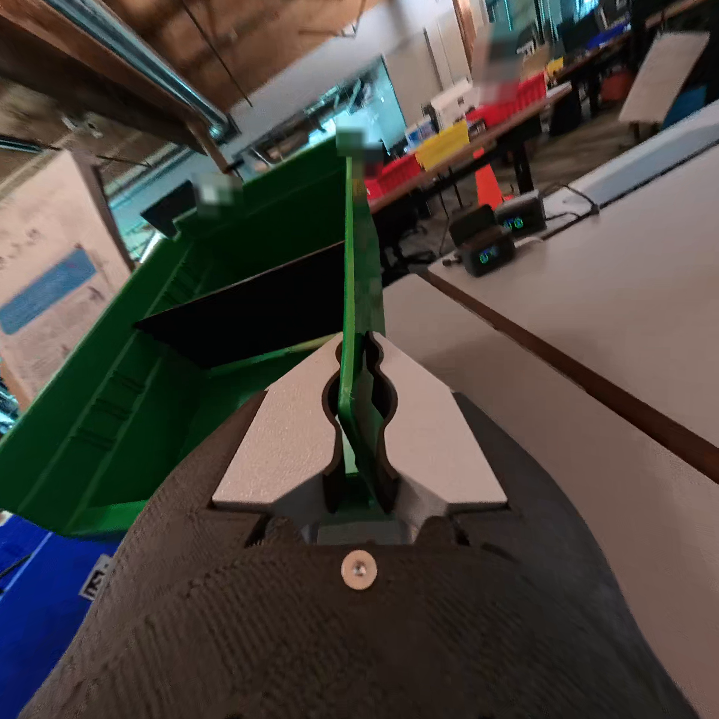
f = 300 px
Q1. Measure how much further back the point at column 601, row 66 is relative to the point at column 212, row 380. (Unit: cm) Roughly is fine.
A1. 329 cm

Q2. distance camera the point at column 521, row 133
(Unit: cm) Roughly is fine.
A2. 155 cm

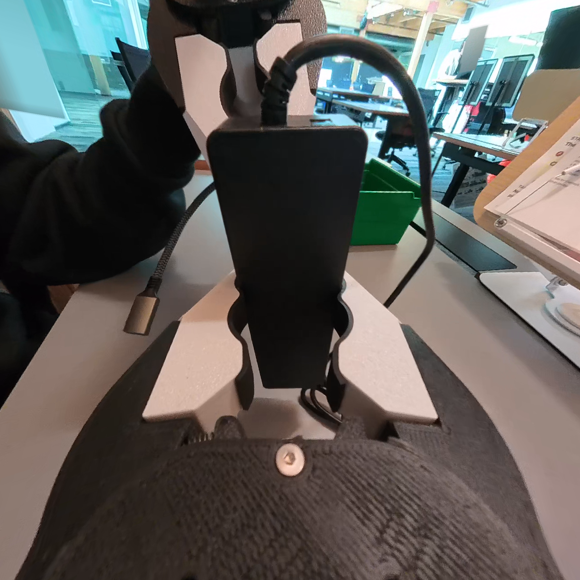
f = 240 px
Q3. Measure how much further back the point at column 438, row 253 is relative to the point at column 524, row 309. (Unit: cm) Roughly is fine.
A3. 11 cm

Q4. distance camera the point at column 9, row 267
(Unit: cm) Roughly is fine.
A4. 27 cm

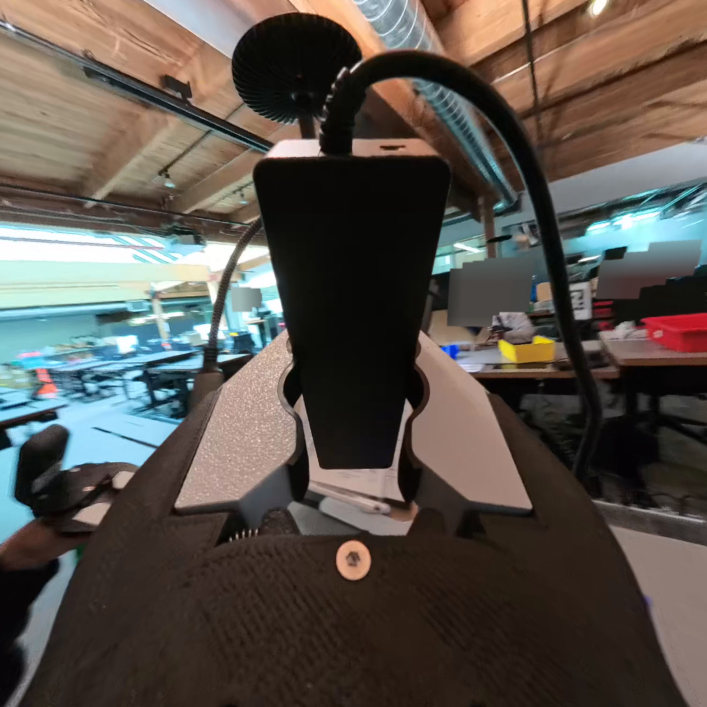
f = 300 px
Q5. Measure how much further back the point at column 454, row 182 is relative to the point at column 9, row 463. (Unit: cm) Roughly is fine.
A5. 333 cm

Q6. distance camera the point at column 254, row 174
(Unit: cm) Roughly is fine.
A6. 7 cm

